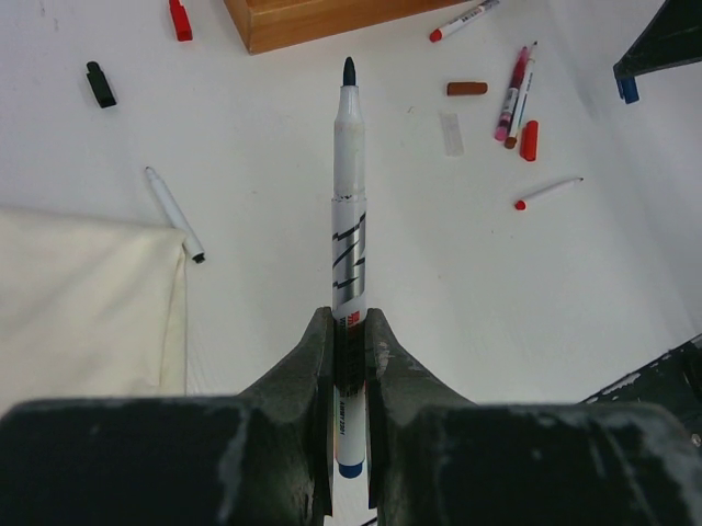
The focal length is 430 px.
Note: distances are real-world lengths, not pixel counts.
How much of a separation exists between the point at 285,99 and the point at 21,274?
0.24 m

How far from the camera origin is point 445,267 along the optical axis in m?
0.37

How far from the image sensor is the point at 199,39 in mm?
360

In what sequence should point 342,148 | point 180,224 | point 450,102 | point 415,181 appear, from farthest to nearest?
1. point 450,102
2. point 415,181
3. point 180,224
4. point 342,148

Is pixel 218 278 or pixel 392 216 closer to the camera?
pixel 218 278

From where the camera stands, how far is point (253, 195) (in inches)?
13.55

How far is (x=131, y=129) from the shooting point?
13.00 inches

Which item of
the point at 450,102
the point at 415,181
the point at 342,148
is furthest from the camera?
the point at 450,102

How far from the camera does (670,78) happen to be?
19.59 inches

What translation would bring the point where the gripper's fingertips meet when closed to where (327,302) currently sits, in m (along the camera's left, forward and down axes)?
(0.022, 0.192, 0.013)

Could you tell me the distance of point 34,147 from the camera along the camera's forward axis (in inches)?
12.21

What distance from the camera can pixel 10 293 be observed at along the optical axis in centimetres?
27.6

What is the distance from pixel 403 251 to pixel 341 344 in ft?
0.81

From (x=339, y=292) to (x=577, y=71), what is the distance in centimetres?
47.1

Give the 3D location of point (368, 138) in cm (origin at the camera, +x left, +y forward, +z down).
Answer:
(-0.9, 38.0, -11.0)

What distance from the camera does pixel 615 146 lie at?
1.485 ft

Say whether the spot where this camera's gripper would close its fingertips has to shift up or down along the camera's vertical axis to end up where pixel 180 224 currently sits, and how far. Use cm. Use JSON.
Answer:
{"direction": "up", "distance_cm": 4.8}

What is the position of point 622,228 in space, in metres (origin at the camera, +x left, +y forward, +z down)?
(-0.270, 0.432, -0.035)

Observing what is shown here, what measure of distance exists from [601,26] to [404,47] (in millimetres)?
255

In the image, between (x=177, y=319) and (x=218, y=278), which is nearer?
(x=177, y=319)

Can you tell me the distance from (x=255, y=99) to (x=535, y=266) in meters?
0.29

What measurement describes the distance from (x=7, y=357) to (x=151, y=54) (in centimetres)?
25.0

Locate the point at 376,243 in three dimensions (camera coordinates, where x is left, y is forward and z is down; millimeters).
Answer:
(-16, 362, -16)

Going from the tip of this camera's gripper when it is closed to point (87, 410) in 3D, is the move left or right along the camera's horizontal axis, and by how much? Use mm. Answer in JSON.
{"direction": "left", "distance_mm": 19}

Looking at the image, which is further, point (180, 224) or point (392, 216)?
point (392, 216)

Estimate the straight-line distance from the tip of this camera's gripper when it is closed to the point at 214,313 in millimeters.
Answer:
199

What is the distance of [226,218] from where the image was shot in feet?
1.10
